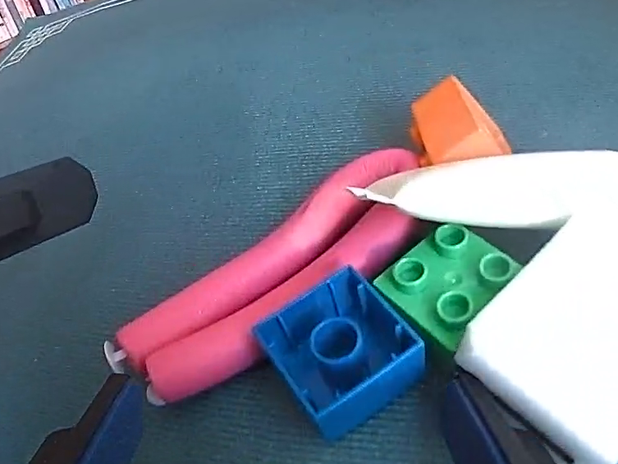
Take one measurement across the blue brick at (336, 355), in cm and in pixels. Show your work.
Physical size ~ 3.2 cm
Endpoints: (289, 388), (399, 313)
Apparent size = sqrt((399 - 289)**2 + (388 - 313)**2) = 133 px
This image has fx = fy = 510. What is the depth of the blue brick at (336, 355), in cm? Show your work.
Depth = focal length * physical size / apparent size = 510 * 3.2 / 133 = 12.3 cm
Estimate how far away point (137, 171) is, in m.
0.23
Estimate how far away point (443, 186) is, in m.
0.13
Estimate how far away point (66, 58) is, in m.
0.38
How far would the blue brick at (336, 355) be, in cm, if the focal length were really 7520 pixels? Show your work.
Depth = focal length * physical size / apparent size = 7520 * 3.2 / 133 = 180.9 cm
